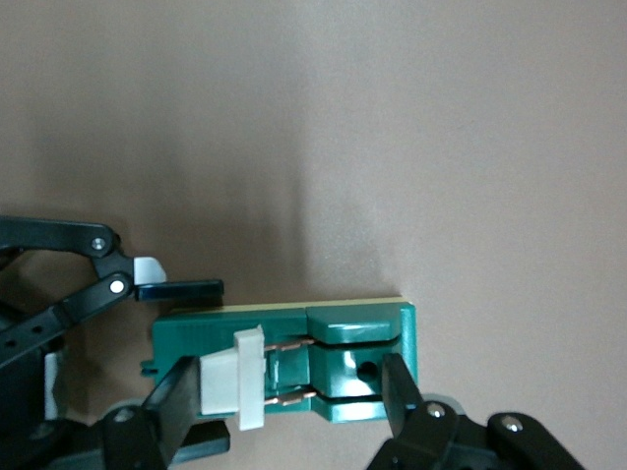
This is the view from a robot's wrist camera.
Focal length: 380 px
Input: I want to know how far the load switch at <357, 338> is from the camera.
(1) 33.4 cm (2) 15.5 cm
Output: (2) 15.5 cm
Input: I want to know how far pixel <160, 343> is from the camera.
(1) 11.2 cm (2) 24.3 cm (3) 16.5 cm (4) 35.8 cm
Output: (3) 16.5 cm
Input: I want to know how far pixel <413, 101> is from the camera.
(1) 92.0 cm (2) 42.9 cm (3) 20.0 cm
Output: (3) 20.0 cm
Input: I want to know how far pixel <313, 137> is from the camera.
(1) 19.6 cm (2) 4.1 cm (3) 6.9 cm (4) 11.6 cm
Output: (1) 19.6 cm
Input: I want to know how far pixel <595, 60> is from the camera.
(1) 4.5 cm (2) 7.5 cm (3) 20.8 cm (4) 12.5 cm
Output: (3) 20.8 cm
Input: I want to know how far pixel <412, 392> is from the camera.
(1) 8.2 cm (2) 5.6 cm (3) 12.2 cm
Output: (3) 12.2 cm
